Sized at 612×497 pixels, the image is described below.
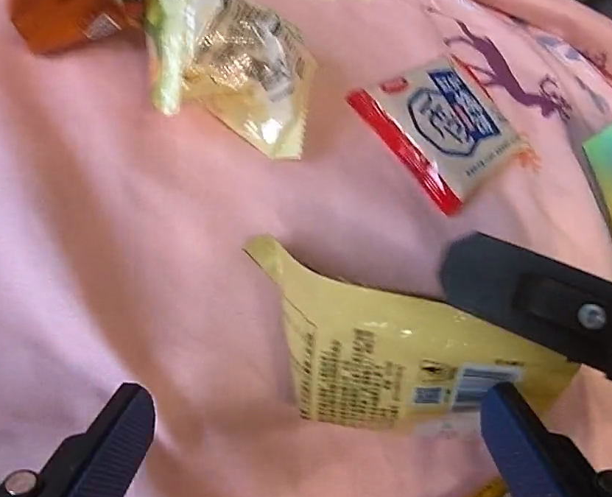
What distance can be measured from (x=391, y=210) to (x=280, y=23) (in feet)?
0.288

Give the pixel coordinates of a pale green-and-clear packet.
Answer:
(227, 58)

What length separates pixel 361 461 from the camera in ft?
0.450

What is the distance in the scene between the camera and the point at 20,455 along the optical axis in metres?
0.099

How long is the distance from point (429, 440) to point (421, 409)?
0.116 ft

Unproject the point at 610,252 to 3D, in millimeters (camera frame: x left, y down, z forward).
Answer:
(-192, 1, 239)

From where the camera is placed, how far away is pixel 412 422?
0.128 metres

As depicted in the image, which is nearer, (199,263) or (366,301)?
(366,301)

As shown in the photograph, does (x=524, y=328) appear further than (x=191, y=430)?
No

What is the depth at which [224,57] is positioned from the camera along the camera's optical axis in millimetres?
151

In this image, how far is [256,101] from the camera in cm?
16.7

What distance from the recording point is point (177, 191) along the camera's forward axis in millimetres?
155

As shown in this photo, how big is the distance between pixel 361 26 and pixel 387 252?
14.4 cm

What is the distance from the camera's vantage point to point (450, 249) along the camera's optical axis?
10.1 cm

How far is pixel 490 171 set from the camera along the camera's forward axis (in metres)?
0.209

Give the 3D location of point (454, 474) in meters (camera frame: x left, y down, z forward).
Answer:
(-0.055, 0.083, 0.146)

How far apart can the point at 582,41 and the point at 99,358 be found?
0.472 m

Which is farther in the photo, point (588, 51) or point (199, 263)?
point (588, 51)
